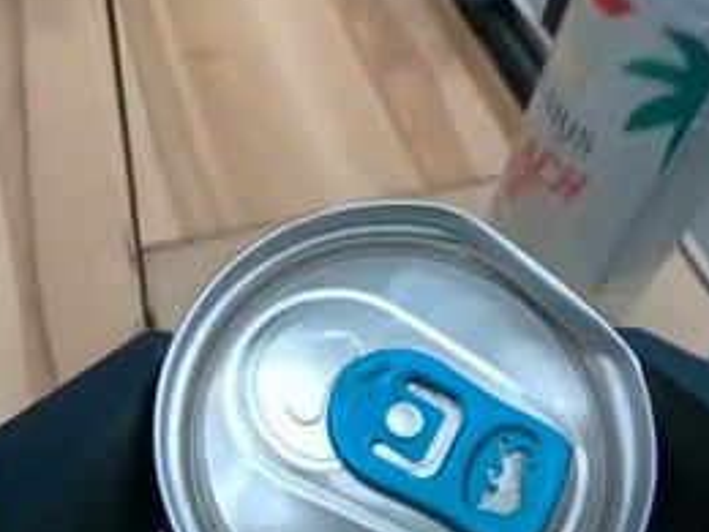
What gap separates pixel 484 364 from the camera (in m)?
0.099

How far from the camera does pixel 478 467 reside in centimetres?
9.3

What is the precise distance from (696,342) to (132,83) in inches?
10.89

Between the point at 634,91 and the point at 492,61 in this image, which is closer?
the point at 634,91

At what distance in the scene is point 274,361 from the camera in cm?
9.7

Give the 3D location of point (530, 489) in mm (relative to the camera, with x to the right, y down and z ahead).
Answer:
(18, 22, 92)

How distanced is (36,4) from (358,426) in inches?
16.52

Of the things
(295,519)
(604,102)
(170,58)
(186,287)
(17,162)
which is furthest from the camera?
(170,58)

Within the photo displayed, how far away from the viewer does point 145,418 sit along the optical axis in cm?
8.7

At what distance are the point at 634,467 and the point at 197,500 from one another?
0.147 ft

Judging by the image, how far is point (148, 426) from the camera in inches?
3.48

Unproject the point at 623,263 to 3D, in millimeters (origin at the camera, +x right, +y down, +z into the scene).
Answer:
(78, -1, 262)

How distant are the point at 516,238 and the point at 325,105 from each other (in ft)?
0.595

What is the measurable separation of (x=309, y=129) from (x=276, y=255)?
32.3 cm

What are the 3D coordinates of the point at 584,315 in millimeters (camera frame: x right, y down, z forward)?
(26, 5, 101)

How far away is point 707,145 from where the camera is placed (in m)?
0.221

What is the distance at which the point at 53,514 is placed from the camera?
6.6cm

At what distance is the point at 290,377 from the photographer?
96 mm

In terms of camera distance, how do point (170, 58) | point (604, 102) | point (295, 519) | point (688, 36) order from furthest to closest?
point (170, 58)
point (604, 102)
point (688, 36)
point (295, 519)

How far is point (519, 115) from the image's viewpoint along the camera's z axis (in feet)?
1.447

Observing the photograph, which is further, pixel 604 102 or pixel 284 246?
pixel 604 102

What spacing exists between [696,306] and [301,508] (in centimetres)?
27.3

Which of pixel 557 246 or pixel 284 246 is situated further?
pixel 557 246
